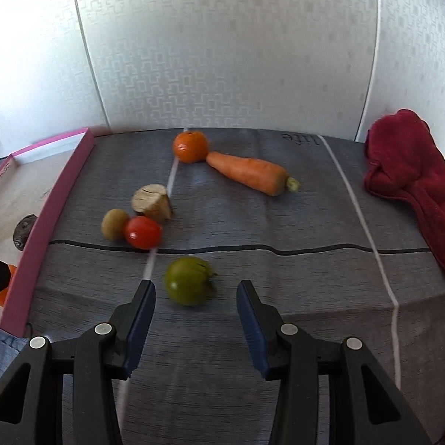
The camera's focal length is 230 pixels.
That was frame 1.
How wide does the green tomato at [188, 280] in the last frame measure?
3.0 cm

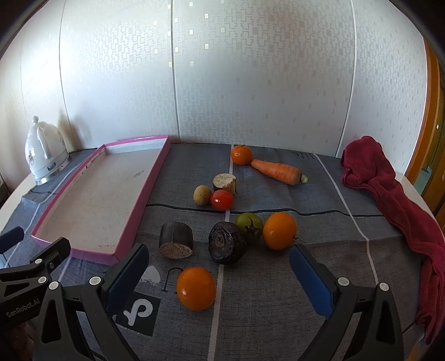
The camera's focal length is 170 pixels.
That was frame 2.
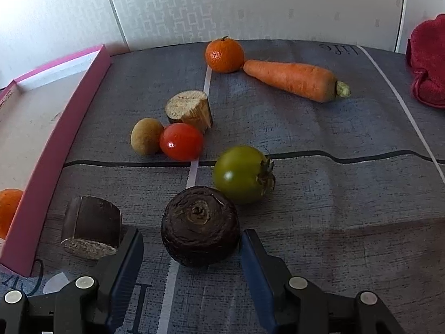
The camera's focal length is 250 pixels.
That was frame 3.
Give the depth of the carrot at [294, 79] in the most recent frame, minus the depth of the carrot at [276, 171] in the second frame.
-7.7 cm

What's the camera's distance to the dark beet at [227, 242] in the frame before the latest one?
15.3 cm

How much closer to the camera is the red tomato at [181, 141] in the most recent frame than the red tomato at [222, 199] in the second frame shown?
5.2 cm

